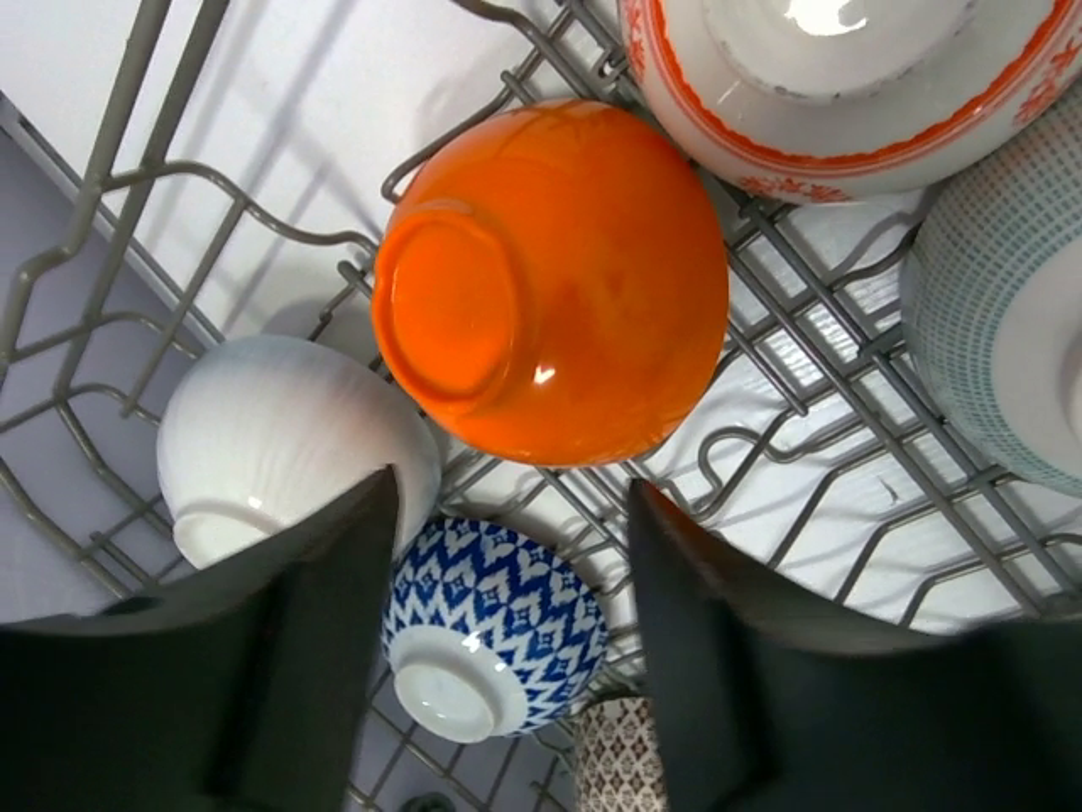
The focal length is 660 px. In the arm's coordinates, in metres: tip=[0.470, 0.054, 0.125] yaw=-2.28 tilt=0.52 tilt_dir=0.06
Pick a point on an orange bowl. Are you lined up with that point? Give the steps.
Orange bowl: at (550, 303)
Going straight down, the gripper lands at: (567, 414)
Error right in the picture ≈ -0.005 m
Error up in the picture ≈ 0.032 m
Picture right, in the arm's axes = (cos(yaw), sin(yaw)) = (cos(-2.28), sin(-2.28)) = (-0.651, -0.759)
Picture up, in the arm's axes = (-sin(yaw), cos(yaw)) = (0.759, -0.651)
Move = error right * picture right + error up * picture up = -0.005 * (-0.651, -0.759) + 0.032 * (0.759, -0.651) = (0.028, -0.017) m
Goal = tip + move = (0.470, 0.054) + (0.028, -0.017) = (0.498, 0.037) m
Distance to move = sqrt(0.028^2 + (-0.017)^2) = 0.033 m
Lined up (within 0.02 m)? 0.033 >= 0.02, so no
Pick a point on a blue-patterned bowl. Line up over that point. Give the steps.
Blue-patterned bowl: at (494, 626)
Going straight down, the gripper lands at: (567, 414)
Error right in the picture ≈ -0.040 m
Error up in the picture ≈ -0.127 m
Picture right, in the arm's axes = (cos(yaw), sin(yaw)) = (cos(-2.28), sin(-2.28)) = (-0.651, -0.759)
Picture up, in the arm's axes = (-sin(yaw), cos(yaw)) = (0.759, -0.651)
Move = error right * picture right + error up * picture up = -0.040 * (-0.651, -0.759) + (-0.127) * (0.759, -0.651) = (-0.070, 0.113) m
Goal = tip + move = (0.470, 0.054) + (-0.070, 0.113) = (0.400, 0.167) m
Distance to move = sqrt((-0.070)^2 + 0.113^2) = 0.133 m
Lined up before the move (within 0.02 m)? 0.133 >= 0.02, so no
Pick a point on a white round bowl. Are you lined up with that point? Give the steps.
White round bowl: at (276, 423)
Going straight down, the gripper lands at: (567, 414)
Error right in the picture ≈ -0.113 m
Error up in the picture ≈ -0.032 m
Picture right, in the arm's axes = (cos(yaw), sin(yaw)) = (cos(-2.28), sin(-2.28)) = (-0.651, -0.759)
Picture up, in the arm's axes = (-sin(yaw), cos(yaw)) = (0.759, -0.651)
Move = error right * picture right + error up * picture up = -0.113 * (-0.651, -0.759) + (-0.032) * (0.759, -0.651) = (0.049, 0.107) m
Goal = tip + move = (0.470, 0.054) + (0.049, 0.107) = (0.519, 0.161) m
Distance to move = sqrt(0.049^2 + 0.107^2) = 0.118 m
Lined up (within 0.02 m)? 0.118 >= 0.02, so no
